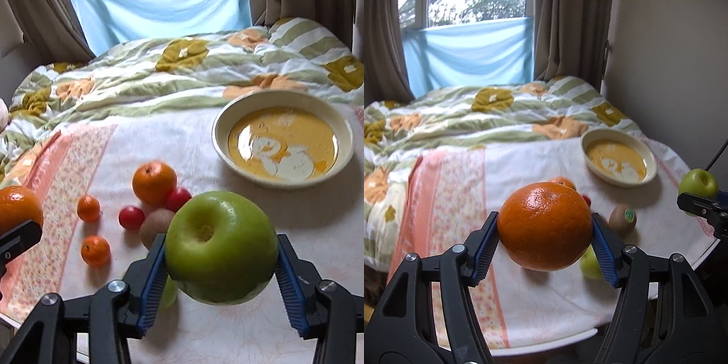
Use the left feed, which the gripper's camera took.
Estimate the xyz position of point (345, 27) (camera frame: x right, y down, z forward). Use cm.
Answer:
(88.2, -89.8, 89.1)

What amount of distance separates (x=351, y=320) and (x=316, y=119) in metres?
0.345

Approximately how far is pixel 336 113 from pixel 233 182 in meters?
0.189

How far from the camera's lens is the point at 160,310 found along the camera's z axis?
225mm

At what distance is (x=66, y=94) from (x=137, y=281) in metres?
1.201

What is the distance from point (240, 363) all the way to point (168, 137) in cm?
33.6

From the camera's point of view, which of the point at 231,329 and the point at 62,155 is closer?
the point at 231,329

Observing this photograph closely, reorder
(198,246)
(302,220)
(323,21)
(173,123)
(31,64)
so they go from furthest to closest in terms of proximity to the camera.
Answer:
(31,64) > (323,21) > (173,123) > (302,220) > (198,246)

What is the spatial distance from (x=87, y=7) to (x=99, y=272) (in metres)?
1.718

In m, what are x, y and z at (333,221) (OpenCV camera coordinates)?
(0.171, 0.047, 0.228)

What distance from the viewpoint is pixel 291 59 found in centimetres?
71.4

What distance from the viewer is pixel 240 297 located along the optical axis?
8.5cm

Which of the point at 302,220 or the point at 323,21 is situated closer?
the point at 302,220

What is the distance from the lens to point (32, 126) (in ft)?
3.124

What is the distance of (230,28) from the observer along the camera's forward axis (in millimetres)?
1259

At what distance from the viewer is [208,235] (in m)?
0.095

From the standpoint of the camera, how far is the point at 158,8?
1.227 m

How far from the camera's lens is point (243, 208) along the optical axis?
9.3cm

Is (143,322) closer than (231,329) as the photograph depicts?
Yes

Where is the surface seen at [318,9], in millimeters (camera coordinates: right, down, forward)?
(700, -964, 880)

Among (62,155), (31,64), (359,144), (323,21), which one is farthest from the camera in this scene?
(31,64)

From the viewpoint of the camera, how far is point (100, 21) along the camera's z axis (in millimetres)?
1314

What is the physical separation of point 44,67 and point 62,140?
113.0 cm
